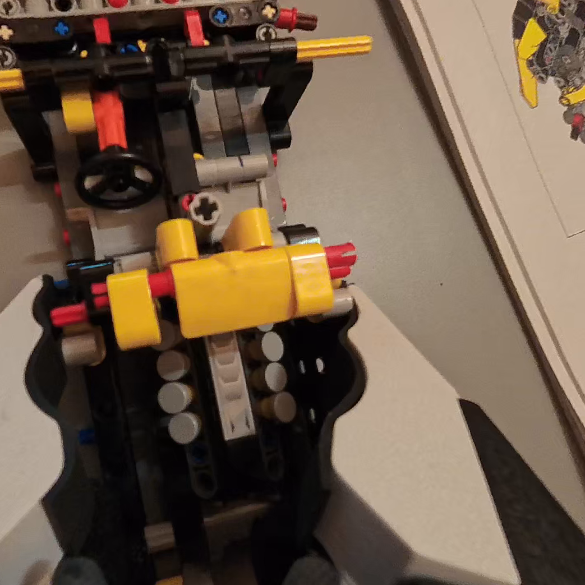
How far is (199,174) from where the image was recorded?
0.129 meters

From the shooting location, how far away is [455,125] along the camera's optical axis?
0.648ft

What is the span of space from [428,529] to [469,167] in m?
0.159

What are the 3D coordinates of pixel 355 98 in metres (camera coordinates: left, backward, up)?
(-0.021, -0.189, 0.073)

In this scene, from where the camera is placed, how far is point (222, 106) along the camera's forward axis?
0.141 m

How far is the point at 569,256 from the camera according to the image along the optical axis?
0.671 ft

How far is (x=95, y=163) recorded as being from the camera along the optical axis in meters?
0.110

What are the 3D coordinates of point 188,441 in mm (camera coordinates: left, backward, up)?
(27, -107, -37)

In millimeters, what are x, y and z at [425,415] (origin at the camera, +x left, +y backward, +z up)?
(-23, -89, -23)

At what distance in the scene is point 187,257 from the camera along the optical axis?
0.313 ft

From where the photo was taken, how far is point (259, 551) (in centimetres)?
12.0

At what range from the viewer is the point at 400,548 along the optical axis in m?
0.064

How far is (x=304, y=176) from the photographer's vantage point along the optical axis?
0.176 metres
